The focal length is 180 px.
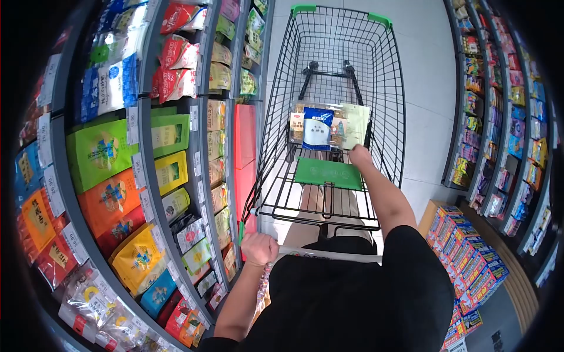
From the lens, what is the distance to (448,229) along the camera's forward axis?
3.051ft

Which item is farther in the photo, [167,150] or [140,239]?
[167,150]

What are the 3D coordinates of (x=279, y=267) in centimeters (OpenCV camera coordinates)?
(-3.8, 28.4, 59.7)

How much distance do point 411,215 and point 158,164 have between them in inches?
32.25

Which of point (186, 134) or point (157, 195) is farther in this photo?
point (186, 134)

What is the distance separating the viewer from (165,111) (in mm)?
570

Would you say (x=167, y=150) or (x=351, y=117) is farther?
(x=351, y=117)

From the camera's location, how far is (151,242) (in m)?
0.428

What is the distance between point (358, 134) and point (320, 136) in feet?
0.666

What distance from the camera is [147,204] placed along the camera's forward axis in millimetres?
403

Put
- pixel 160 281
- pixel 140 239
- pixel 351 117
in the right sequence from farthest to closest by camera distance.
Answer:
pixel 351 117, pixel 160 281, pixel 140 239

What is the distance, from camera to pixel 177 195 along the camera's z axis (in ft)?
2.292

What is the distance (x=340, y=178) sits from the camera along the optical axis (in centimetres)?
66.8

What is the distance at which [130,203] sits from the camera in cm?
35.4

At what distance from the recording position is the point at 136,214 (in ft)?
1.281

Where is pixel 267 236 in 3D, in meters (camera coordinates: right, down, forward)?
(-0.069, 0.149, 0.529)

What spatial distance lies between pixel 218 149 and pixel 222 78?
374 millimetres

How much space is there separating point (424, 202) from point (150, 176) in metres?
1.920

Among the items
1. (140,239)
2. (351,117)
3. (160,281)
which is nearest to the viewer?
(140,239)

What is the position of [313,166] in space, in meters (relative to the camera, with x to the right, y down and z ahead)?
(0.095, -0.088, 0.725)

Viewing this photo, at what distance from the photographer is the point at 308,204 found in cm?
115.0

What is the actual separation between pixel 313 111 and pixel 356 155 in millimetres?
280

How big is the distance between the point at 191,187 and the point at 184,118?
315 millimetres
